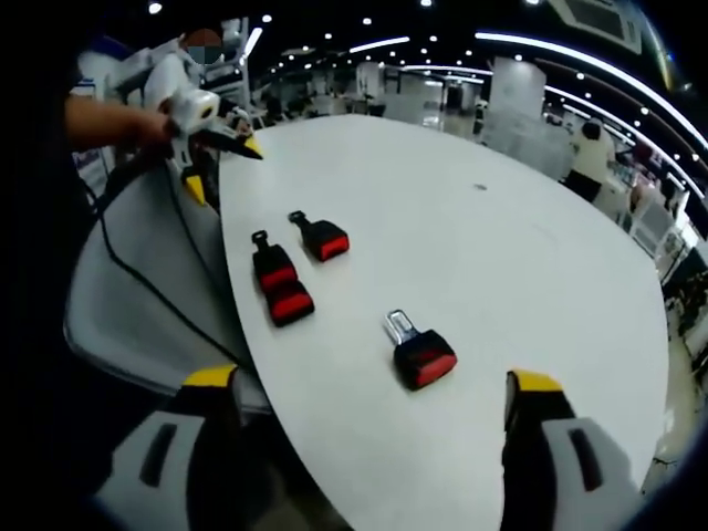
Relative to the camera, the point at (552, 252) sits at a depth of thirty-six centimetres.
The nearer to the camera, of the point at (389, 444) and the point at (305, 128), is the point at (389, 444).
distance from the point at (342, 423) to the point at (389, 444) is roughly five centimetres
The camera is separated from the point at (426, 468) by fifteen centimetres.
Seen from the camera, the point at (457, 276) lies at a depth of thirty-one centimetres.
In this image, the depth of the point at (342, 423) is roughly eighteen centimetres.
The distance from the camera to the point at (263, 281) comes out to twenty-seven centimetres.
